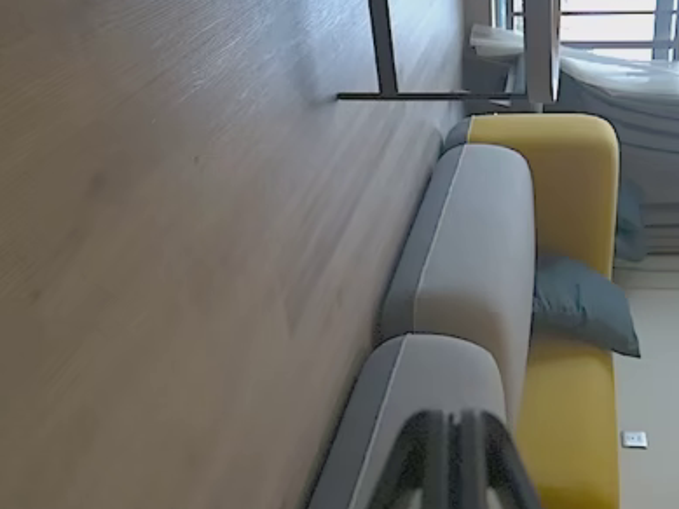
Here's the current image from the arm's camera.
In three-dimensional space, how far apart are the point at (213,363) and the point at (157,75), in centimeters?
39.4 centimeters or so.

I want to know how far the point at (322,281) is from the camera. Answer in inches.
It's 67.2 inches away.

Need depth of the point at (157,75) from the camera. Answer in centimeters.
109.3 centimeters or so.

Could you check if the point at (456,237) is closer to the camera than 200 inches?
Yes

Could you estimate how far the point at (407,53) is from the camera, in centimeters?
Approximately 242.6 centimeters.

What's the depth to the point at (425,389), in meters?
The depth is 1.730 meters.

